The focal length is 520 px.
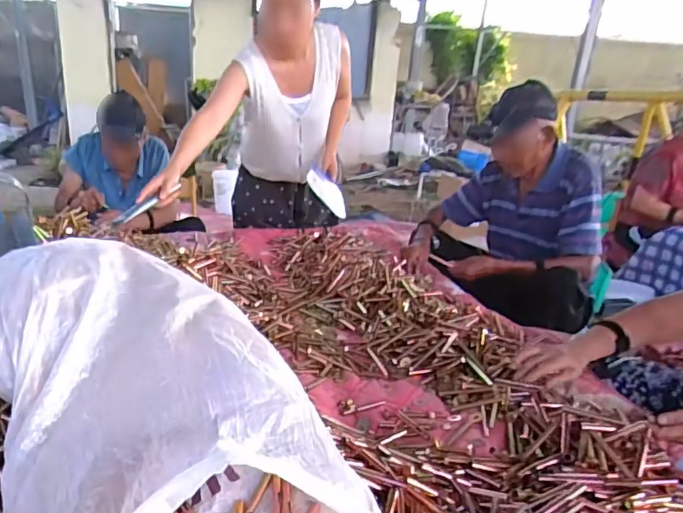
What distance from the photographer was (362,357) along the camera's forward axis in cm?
111.4

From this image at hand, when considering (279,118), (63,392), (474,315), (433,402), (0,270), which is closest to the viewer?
(63,392)

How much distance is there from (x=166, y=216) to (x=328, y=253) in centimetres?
74.6

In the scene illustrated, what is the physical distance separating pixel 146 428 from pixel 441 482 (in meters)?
0.425

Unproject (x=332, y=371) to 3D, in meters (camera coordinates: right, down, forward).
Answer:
(-0.023, 0.239, 1.068)

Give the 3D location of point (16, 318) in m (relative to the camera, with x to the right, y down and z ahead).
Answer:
(-0.422, 0.078, 0.620)

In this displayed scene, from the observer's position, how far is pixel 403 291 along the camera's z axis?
4.347 feet

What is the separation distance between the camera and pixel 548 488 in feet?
2.401

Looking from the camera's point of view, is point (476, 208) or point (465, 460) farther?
point (476, 208)

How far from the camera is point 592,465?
2.509 ft

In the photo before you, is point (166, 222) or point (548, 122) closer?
point (548, 122)

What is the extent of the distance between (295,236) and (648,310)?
1083 millimetres

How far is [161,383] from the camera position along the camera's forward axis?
61.8 centimetres

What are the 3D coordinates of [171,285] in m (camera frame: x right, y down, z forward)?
(-0.252, 0.042, 0.743)

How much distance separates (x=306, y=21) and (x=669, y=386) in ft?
3.767

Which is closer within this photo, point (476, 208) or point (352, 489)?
point (352, 489)

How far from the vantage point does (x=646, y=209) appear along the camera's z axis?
8.154 feet

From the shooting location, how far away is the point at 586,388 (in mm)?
1072

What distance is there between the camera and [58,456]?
1.757ft

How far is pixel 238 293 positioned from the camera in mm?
1249

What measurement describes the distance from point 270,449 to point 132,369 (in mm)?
217

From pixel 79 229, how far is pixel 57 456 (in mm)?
925

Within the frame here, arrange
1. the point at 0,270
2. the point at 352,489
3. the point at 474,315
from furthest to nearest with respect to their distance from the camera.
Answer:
the point at 474,315 → the point at 0,270 → the point at 352,489
